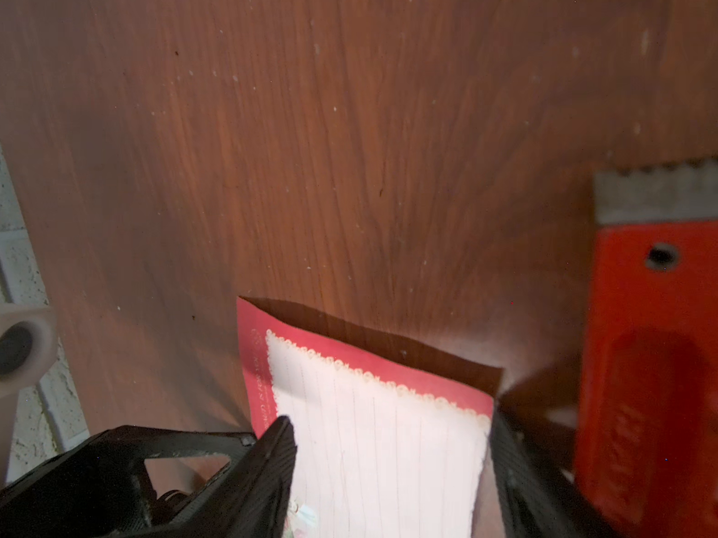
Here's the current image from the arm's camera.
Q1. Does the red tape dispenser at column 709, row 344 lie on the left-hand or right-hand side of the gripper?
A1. Right, that's it.

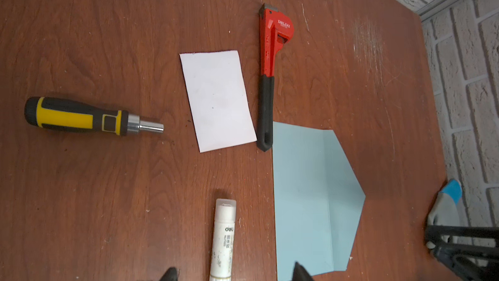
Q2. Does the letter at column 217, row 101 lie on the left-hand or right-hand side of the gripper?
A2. Left, that's it.

